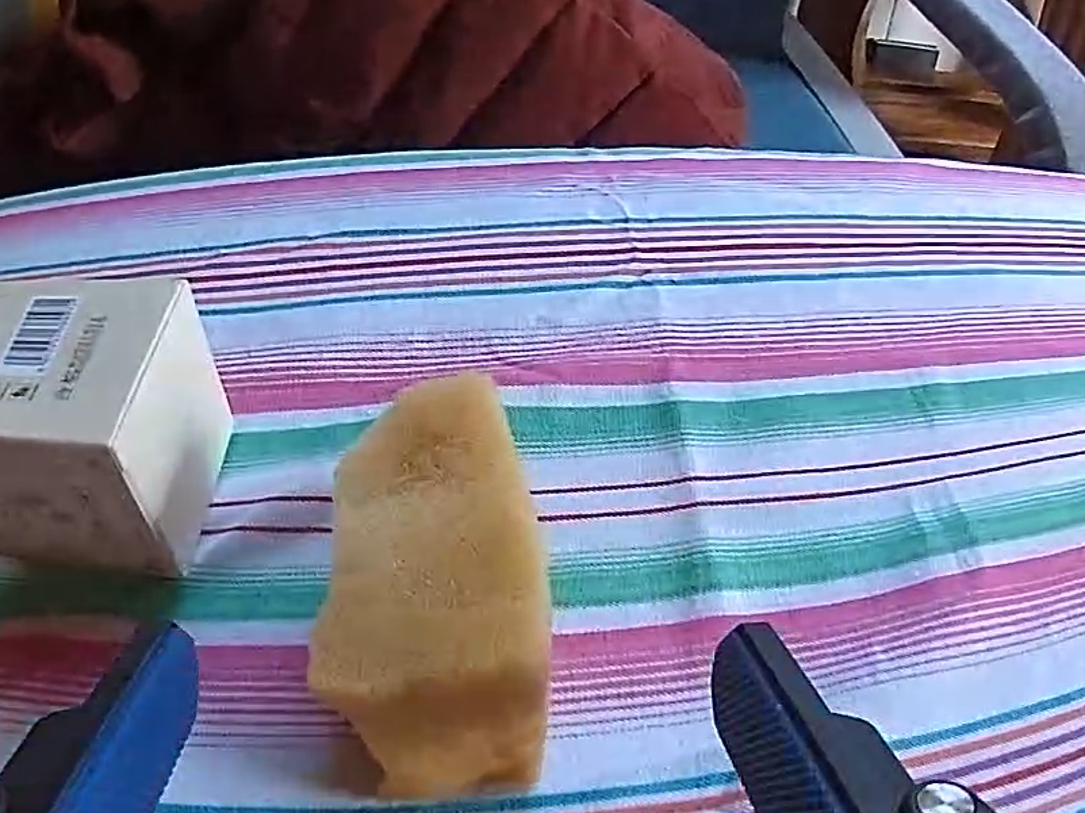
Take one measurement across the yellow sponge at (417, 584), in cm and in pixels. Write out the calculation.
True span: about 3.7 cm
Opposite edges: (328, 580), (550, 591)
Span in the image = sqrt((550 - 328)^2 + (591 - 580)^2) = 222 px
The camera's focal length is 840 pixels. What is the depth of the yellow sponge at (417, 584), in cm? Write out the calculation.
Distance = focal length * true span / span in the image = 840 * 3.7 / 222 = 14.0 cm
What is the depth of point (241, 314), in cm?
25.1
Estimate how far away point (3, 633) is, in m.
0.182
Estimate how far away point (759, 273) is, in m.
0.256
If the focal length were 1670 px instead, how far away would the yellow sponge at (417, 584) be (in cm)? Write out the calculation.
Distance = focal length * true span / span in the image = 1670 * 3.7 / 222 = 27.8 cm
